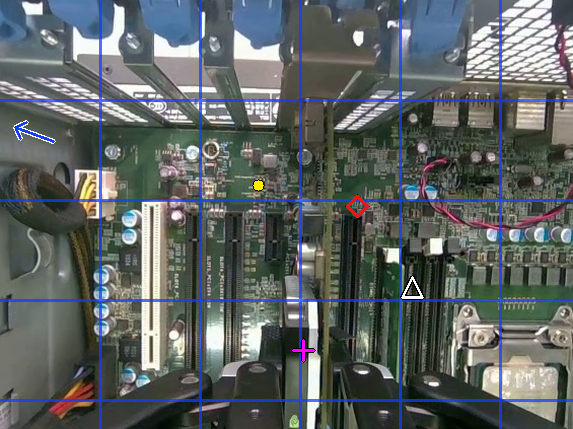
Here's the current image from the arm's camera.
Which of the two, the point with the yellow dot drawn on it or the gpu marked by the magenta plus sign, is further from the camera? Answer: point with the yellow dot drawn on it
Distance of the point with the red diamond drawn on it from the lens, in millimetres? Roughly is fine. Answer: 215
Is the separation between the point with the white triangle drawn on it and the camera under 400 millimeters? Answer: yes
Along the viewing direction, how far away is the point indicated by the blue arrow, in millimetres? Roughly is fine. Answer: 154
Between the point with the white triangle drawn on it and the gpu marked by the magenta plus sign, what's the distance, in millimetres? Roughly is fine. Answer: 106
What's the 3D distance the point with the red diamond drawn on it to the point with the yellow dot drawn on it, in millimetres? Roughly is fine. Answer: 54
